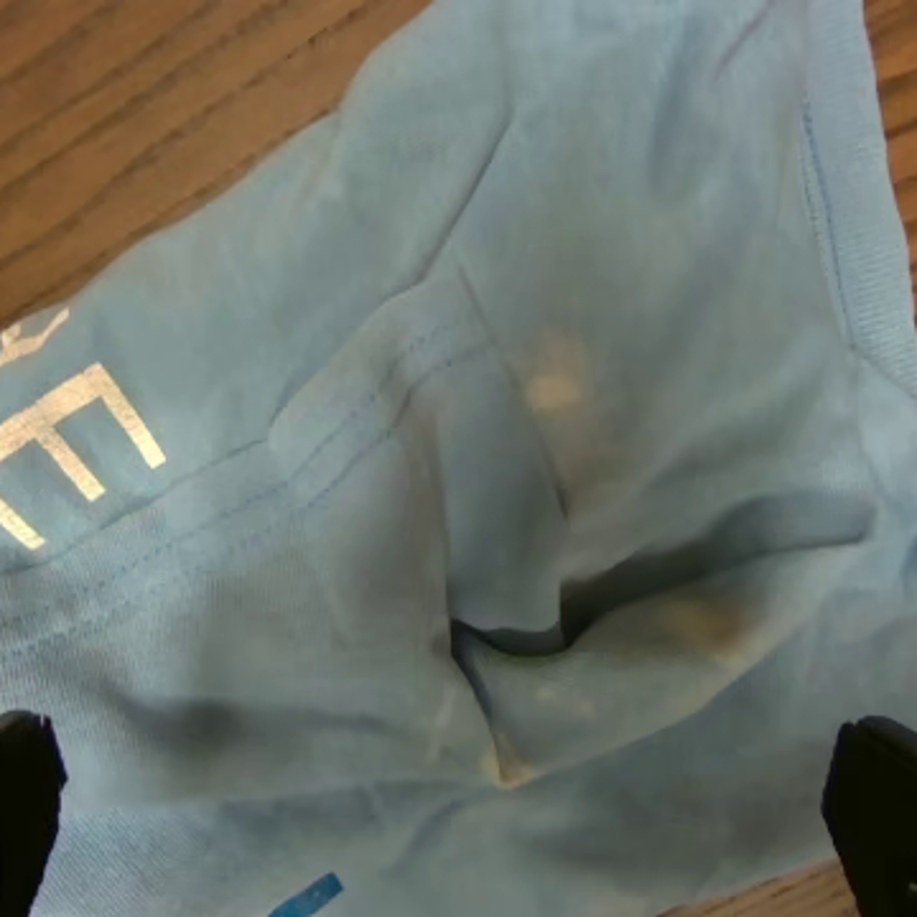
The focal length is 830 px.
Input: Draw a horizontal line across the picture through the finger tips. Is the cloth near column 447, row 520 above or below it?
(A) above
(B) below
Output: A
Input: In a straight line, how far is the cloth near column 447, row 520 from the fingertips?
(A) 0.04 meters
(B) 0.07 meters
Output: B
